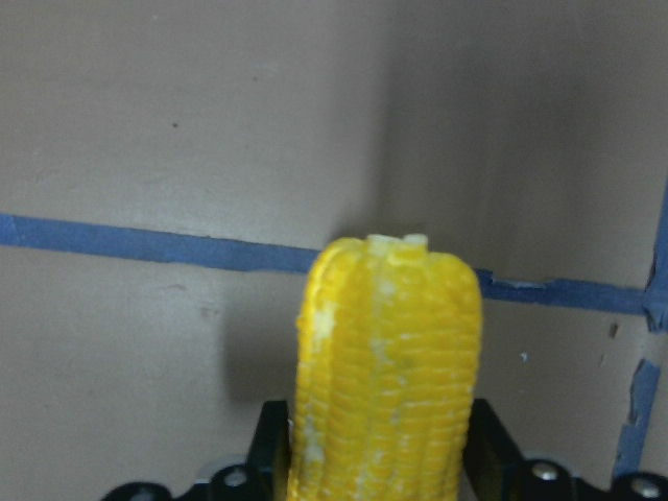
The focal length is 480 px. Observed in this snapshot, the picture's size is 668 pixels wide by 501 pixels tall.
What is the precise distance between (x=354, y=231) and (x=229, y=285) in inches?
1.81

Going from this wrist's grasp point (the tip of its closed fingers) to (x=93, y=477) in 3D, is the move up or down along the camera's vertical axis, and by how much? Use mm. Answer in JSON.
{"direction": "down", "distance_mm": 20}

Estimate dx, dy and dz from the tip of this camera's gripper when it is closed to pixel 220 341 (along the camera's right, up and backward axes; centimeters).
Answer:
(-5.2, 2.7, -0.4)

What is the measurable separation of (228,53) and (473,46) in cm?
8.0

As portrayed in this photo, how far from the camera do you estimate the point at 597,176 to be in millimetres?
167

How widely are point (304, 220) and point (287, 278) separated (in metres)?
0.02

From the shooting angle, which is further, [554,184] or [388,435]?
[554,184]

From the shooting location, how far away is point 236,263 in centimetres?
16.1

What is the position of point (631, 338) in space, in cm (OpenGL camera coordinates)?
(10.6, -3.2, -17.4)

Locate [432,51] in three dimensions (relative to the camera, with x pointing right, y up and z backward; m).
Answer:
(0.031, 0.065, -0.158)

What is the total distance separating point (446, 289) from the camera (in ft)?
0.40

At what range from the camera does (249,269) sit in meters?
0.16

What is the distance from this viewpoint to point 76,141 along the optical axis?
154mm

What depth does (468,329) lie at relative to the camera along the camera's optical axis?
126mm

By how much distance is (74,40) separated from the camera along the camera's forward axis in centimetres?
15.0

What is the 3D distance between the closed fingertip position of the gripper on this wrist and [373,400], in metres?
0.04

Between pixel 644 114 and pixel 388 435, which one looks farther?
pixel 644 114

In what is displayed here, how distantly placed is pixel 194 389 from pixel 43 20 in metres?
0.13

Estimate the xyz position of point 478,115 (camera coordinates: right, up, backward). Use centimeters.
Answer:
(4.7, 4.5, -16.1)

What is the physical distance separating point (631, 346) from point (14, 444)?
8.64 inches

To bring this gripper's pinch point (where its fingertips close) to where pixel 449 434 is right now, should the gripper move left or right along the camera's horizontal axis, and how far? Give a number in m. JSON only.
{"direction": "right", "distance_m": 0.018}

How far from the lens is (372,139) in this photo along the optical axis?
160mm

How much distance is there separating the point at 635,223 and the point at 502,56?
2.95 inches

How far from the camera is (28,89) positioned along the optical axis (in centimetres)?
15.1
